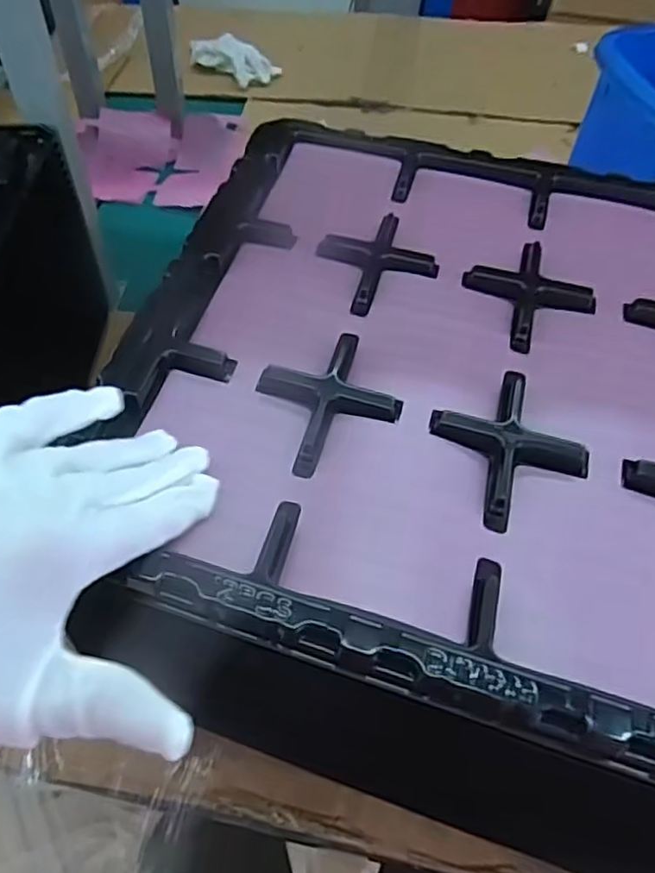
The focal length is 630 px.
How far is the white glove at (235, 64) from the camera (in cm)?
96.4
